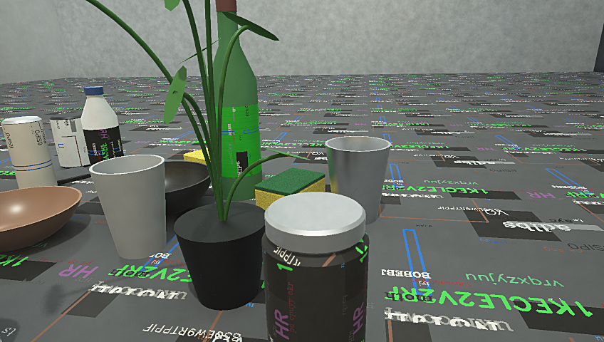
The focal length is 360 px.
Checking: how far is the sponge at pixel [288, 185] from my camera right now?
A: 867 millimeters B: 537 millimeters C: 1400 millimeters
B
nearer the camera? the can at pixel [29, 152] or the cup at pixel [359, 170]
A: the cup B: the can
A
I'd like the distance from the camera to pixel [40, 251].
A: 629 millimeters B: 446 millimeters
B
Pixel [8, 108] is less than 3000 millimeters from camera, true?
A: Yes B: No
A
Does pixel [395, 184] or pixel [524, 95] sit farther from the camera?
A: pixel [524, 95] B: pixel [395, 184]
A
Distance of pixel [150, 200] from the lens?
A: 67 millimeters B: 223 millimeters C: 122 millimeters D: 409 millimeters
D
